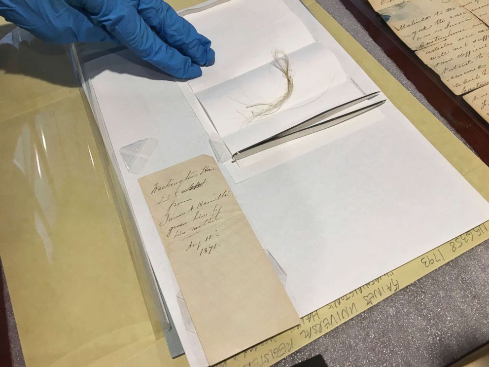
How wide is the metal tweezers where the fingers would close on it? Answer in a sentence.
Width-wise, the metal tweezers comes in at 1.2 centimeters.
How long does the metal tweezers measure from end to end? Answer in a sentence.
Based on the photo, the length of the metal tweezers is estimated at 13.9 centimeters.
What depth would a depth sensor at the camera report for the tied hair bundle? Answer in a sentence.
The camera depth at the tied hair bundle is 44.2 centimeters.
